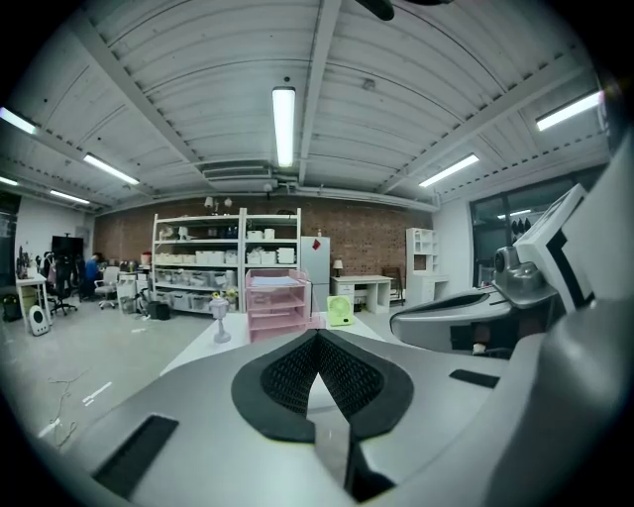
The estimated depth of point column 347, row 305 from the camera is 2.6 feet.
In this photo, of point column 399, row 205 and point column 192, row 175, the one closer to the camera is point column 192, row 175.
The estimated depth of point column 377, row 274 from the camera is 11.1 feet.
Point column 241, row 209 is at a depth of 7.8 feet.
Point column 390, row 310 is at a depth of 9.8 feet.
